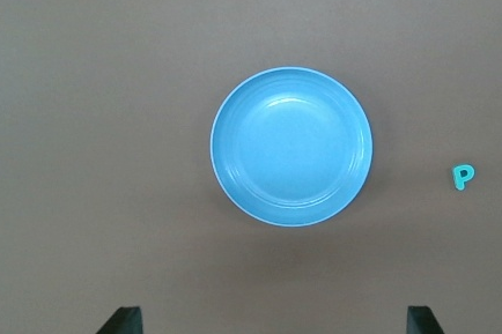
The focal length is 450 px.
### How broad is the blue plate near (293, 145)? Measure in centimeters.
It measures about 19.7 centimeters.

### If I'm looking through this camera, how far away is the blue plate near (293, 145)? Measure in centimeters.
56.4 centimeters, roughly.

